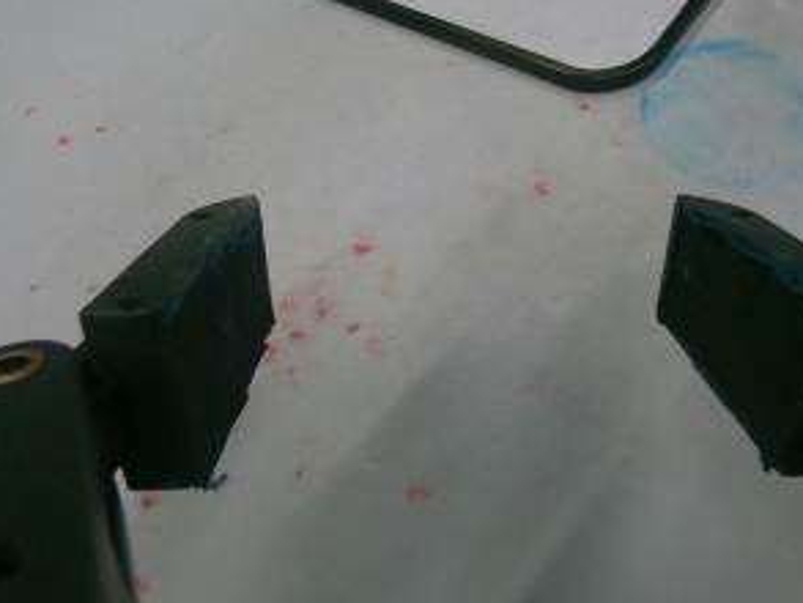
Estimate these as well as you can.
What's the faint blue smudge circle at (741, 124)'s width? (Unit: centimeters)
4.4 centimeters, roughly.
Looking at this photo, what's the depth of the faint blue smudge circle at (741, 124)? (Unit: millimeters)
It's roughly 145 millimeters from the lens.
